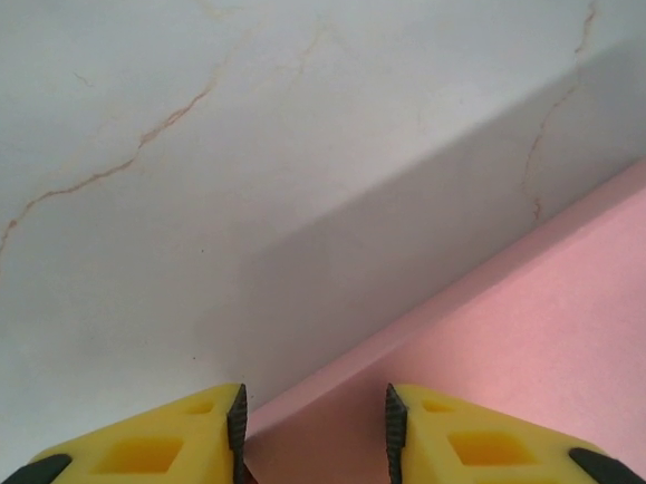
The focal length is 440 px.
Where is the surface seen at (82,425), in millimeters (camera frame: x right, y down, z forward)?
(-70, 54, 125)

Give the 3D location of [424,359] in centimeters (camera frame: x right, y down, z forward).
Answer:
(2.4, 2.7, 10.2)

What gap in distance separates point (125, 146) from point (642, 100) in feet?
0.53

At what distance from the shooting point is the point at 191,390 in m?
0.13

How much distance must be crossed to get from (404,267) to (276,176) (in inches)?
1.87

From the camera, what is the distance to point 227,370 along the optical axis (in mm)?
129

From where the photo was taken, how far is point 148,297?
0.13m

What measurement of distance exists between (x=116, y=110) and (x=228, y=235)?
0.05 meters

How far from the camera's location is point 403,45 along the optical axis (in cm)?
13.5

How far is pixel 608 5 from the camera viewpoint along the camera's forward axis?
0.14 meters

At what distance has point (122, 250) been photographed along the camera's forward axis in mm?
126

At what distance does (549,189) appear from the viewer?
14.0 centimetres

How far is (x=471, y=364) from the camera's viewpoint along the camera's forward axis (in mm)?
104

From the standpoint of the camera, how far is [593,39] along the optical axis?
14.1 cm

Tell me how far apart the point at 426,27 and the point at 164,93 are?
82 mm

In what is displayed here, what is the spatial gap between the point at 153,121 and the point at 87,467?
96mm

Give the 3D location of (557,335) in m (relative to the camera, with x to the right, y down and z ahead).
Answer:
(0.056, 0.022, 0.105)

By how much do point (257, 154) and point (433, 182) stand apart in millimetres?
54
